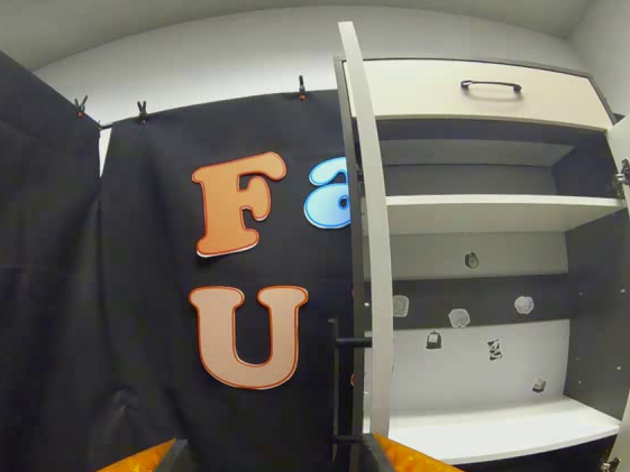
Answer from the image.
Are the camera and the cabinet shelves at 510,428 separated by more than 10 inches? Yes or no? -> yes
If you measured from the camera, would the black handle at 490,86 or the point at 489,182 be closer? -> black handle at 490,86
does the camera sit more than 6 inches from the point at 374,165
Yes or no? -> yes
